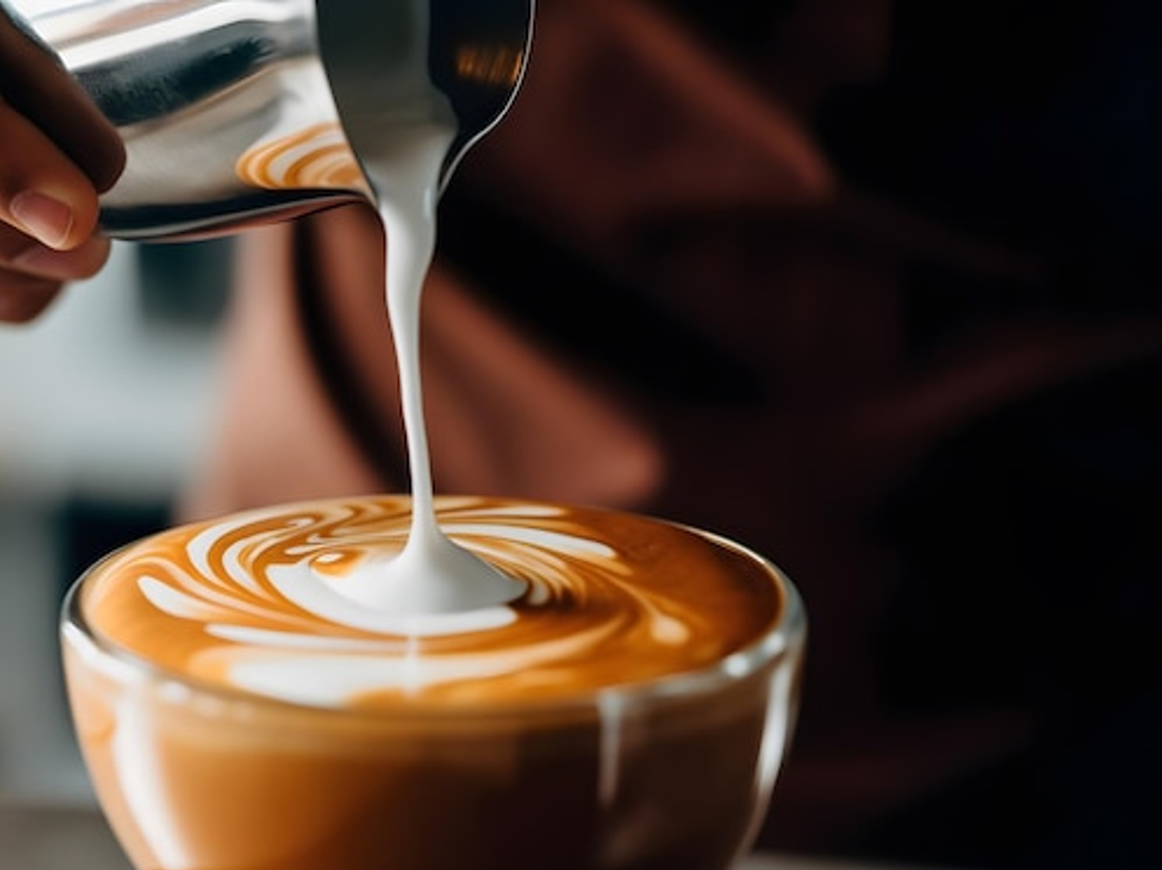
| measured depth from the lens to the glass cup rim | 13 inches |
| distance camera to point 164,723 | 14 inches |
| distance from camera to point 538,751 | 13 inches |
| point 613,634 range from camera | 14 inches |
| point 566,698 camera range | 13 inches |
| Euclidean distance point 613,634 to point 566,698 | 1 inch |
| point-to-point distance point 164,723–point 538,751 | 2 inches |
